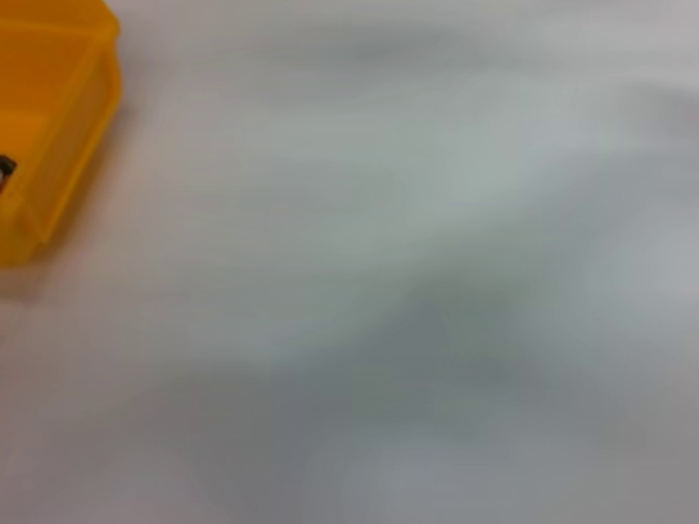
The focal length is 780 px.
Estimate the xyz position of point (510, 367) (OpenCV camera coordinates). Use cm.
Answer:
(7.1, 4.7, 34.8)

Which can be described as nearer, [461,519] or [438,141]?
[461,519]

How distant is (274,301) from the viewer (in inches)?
14.50

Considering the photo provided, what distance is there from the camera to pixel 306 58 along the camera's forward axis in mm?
486

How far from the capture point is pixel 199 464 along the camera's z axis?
318 millimetres

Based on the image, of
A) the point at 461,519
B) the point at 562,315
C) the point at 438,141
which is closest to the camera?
the point at 461,519

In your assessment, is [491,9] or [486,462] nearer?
[486,462]

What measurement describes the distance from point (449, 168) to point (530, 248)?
0.218 feet

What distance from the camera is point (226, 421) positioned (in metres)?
0.33

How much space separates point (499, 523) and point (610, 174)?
0.21m

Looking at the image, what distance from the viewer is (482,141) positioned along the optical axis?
17.37 inches

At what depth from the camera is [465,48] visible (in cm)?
49.7

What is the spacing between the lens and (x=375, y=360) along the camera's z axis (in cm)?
34.9

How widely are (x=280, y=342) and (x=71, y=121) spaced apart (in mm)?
142

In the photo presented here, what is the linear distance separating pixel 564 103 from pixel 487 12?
0.10m

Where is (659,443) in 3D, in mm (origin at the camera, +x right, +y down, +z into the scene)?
(128, 75, 327)

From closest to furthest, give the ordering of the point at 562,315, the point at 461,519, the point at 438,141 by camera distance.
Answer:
the point at 461,519
the point at 562,315
the point at 438,141

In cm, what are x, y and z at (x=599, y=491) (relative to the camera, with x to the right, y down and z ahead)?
(9.9, 9.1, 31.4)

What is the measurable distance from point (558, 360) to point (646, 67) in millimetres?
230

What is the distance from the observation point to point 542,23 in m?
0.52

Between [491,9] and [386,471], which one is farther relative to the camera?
[491,9]

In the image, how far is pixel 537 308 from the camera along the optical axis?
1.209ft

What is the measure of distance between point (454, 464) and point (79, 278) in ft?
0.64
